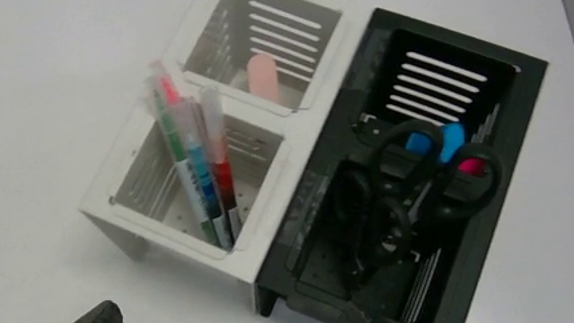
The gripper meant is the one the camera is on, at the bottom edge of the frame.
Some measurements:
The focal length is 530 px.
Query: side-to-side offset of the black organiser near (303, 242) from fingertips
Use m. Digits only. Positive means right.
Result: 0.039
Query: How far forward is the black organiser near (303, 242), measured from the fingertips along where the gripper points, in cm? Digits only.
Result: 10.0
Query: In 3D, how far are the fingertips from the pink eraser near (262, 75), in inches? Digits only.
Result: 10.7
